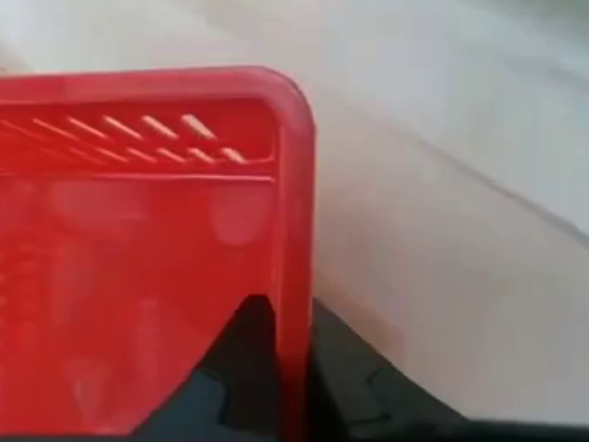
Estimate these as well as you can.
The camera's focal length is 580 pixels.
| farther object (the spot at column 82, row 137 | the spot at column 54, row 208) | The spot at column 54, row 208 |
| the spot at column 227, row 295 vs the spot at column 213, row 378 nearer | The spot at column 213, row 378 |
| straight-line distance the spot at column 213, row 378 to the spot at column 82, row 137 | 66 millimeters |
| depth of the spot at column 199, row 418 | 60 millimeters |
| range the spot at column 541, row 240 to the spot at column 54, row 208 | 130 millimeters |
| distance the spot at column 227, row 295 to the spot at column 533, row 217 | 79 millimeters |
